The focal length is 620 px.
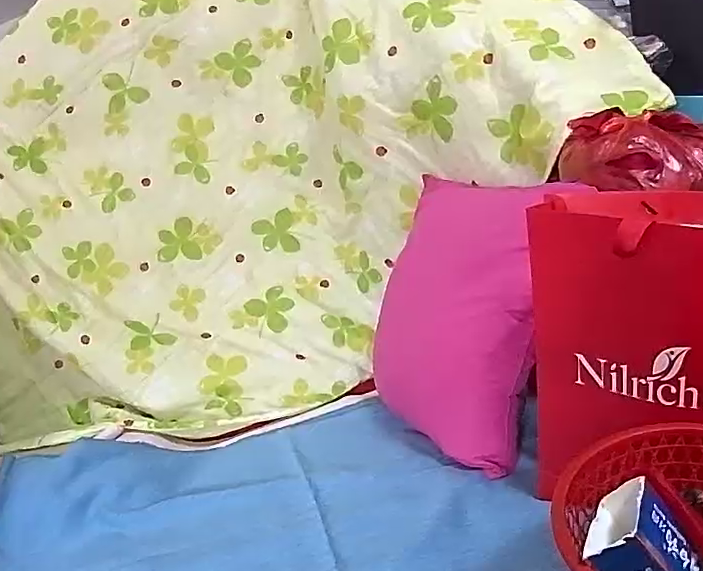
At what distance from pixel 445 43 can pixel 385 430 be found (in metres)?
0.61

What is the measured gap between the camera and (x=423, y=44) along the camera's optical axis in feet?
3.10

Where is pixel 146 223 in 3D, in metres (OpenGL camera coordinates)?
(-0.418, 0.140, -1.219)

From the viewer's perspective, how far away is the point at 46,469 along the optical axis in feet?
2.80

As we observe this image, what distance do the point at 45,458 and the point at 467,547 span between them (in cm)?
68.7

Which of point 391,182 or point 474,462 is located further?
point 391,182

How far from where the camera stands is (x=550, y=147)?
0.81 m

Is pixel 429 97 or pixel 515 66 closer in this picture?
pixel 515 66

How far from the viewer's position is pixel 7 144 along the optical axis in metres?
1.16

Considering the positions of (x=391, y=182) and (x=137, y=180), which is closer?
(x=391, y=182)

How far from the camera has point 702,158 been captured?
632 mm

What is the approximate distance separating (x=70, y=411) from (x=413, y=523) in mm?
871

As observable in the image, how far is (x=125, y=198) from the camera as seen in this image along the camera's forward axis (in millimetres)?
1211

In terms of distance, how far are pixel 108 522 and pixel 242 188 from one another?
28.28 inches

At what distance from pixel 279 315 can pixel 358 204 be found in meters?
0.27

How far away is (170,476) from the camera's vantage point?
2.936 ft

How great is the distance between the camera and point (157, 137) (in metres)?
1.22

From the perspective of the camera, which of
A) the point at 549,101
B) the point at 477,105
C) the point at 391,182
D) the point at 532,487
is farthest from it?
the point at 391,182

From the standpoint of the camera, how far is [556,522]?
404mm

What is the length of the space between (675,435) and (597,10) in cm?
106.8

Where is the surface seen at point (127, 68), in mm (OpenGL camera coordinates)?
(-465, 481, -1196)

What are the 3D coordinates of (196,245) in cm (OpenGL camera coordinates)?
(-31.6, 8.9, -124.0)

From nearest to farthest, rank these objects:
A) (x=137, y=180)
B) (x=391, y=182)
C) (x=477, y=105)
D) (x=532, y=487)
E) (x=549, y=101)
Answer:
(x=532, y=487)
(x=549, y=101)
(x=477, y=105)
(x=391, y=182)
(x=137, y=180)
